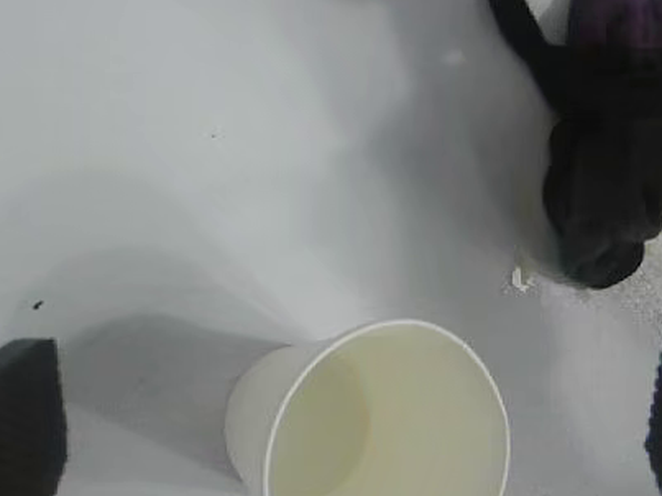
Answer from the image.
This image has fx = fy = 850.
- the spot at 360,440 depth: 31.0 centimetres
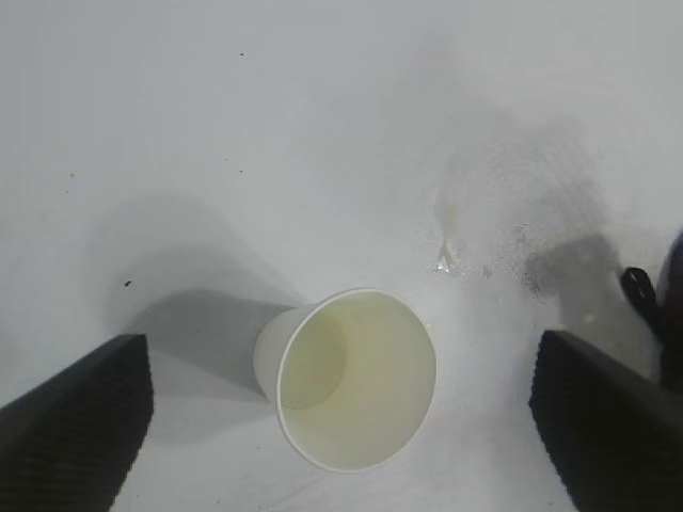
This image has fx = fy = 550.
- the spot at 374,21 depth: 34.0 centimetres
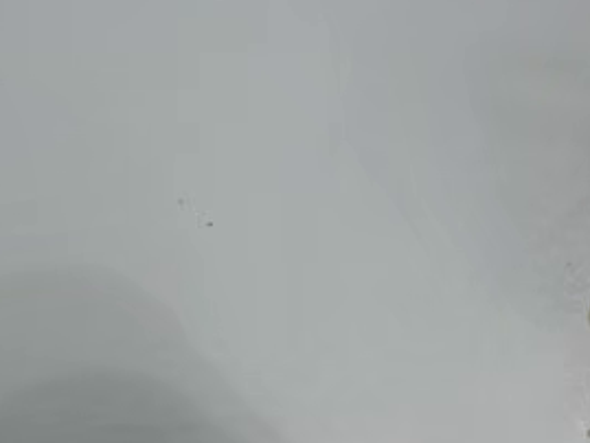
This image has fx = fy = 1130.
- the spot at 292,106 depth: 32.5 centimetres
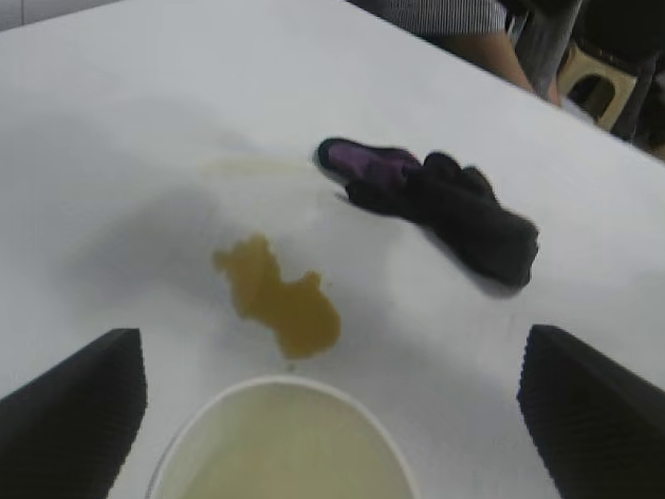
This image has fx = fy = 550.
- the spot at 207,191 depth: 36.3 centimetres
